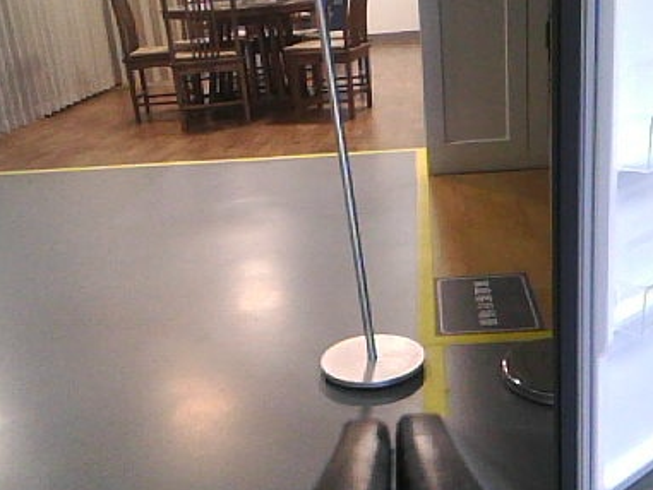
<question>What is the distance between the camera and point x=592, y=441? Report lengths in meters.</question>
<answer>1.401</answer>
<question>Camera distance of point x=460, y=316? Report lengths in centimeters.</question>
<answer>246.2</answer>
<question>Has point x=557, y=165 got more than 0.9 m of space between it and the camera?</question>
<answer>yes</answer>
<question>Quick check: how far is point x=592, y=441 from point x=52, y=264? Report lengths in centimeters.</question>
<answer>240.5</answer>
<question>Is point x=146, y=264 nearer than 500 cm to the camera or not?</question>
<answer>yes</answer>
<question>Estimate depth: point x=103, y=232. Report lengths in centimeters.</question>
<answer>362.6</answer>
